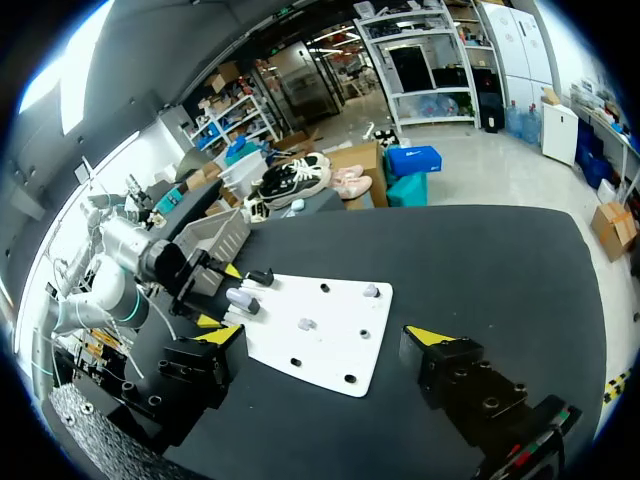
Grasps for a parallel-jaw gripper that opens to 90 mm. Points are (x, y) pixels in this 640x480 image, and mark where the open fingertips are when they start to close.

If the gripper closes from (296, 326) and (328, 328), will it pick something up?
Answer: Yes

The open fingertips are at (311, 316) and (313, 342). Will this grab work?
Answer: Yes

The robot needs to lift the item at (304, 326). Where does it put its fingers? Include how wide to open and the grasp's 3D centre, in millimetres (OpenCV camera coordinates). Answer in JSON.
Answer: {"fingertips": [[300, 330], [322, 327]], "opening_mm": 34, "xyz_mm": [-19, 108, 278]}

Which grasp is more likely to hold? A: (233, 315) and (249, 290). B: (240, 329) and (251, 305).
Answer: A

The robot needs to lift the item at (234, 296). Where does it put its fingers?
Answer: [[241, 315], [252, 293]]

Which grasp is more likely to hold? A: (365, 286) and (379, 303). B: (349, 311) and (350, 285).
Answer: A

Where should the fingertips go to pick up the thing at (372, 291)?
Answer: [[352, 298], [392, 288]]

